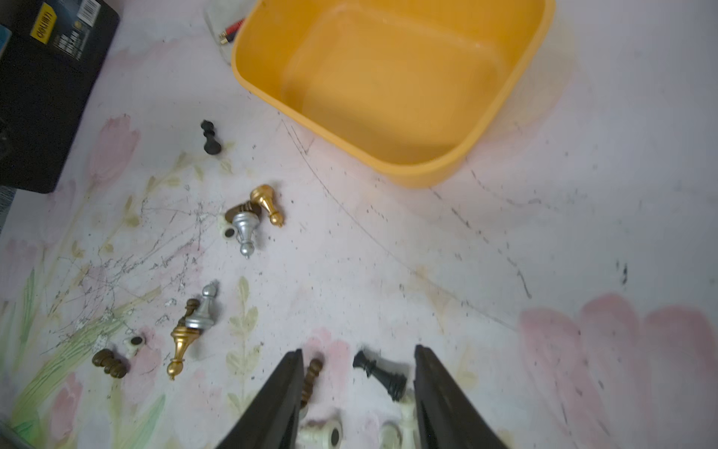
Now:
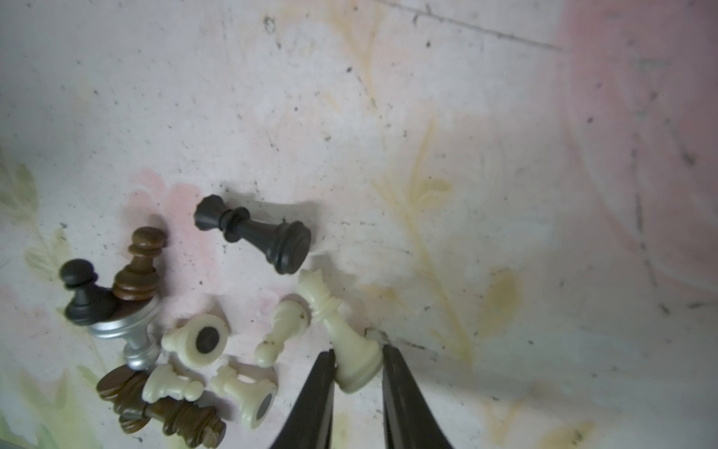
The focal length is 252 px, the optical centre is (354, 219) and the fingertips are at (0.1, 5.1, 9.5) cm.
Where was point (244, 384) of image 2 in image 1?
out of view
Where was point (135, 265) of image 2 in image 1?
[307, 379]
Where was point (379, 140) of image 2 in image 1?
[443, 347]
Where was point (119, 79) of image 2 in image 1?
[326, 286]
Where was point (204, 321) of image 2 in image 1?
[334, 425]
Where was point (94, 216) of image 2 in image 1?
[283, 344]
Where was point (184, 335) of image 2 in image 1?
[326, 432]
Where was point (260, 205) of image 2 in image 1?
[380, 359]
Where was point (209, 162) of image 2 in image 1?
[358, 333]
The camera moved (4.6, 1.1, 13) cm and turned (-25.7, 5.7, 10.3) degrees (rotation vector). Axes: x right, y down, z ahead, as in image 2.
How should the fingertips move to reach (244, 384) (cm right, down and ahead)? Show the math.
Match in image 1: out of view, so can't triangulate
Depth ~ 11.6 cm
Right of the camera ~ -5.1 cm
Down from the camera ~ 7.1 cm
From the fingertips = (right, down, depth) - fingertips = (-5.1, 7.1, 11.6) - (0.1, 5.1, 9.5) = (-5.2, 2.0, 2.1) cm
If I closed now, would that point be between the fingertips? no
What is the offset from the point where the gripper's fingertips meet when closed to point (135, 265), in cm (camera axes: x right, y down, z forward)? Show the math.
Match in image 1: (307, 379)
Lens distortion: small
With the camera's turn undone = (307, 379) rotated by (25.7, -5.7, -10.3) degrees = (306, 257)
Disparity in x = 306 - 135 = 171 px
Pixels from centre = 306 - 354 = -48 px
Depth = (focal length * move right - pixels from centre * move ahead) / disparity = (252 * 4.6 - (-48) * 13) / 171 = (1159.2 - (-624)) / 171 = 1783.2 / 171 = 10.4 cm
Right of the camera = (x - centre x) * depth / focal length = (135 - 354) * 10.4 / 252 = -9.0 cm
Down from the camera = (y - centre y) * depth / focal length = (265 - 219) * 10.4 / 252 = 1.9 cm
From the fingertips = (right, down, depth) - fingertips = (-9.0, 1.9, 10.4) - (0.1, 5.1, 9.5) = (-9.1, -3.2, 0.9) cm
If I closed now, would that point be between the fingertips? no
